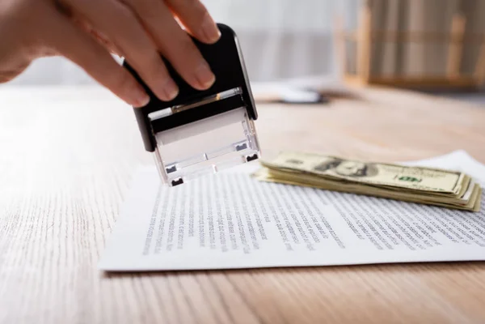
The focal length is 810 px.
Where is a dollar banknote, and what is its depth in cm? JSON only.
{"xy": [373, 180], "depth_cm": 54.9}
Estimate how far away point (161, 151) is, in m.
0.466
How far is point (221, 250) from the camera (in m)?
0.432
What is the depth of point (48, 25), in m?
0.438
